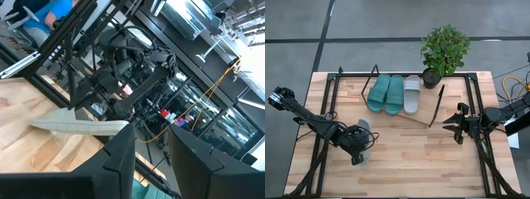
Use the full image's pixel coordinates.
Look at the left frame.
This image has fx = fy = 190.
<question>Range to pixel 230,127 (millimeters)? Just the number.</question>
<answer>4460</answer>
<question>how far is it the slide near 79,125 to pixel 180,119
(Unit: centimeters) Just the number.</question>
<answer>425.4</answer>
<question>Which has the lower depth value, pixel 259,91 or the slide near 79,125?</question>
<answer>slide near 79,125</answer>
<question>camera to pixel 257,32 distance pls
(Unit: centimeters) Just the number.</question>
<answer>302.1</answer>
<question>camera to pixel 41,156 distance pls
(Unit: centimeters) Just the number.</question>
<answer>44.8</answer>
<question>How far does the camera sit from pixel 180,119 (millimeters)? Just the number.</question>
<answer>4498</answer>
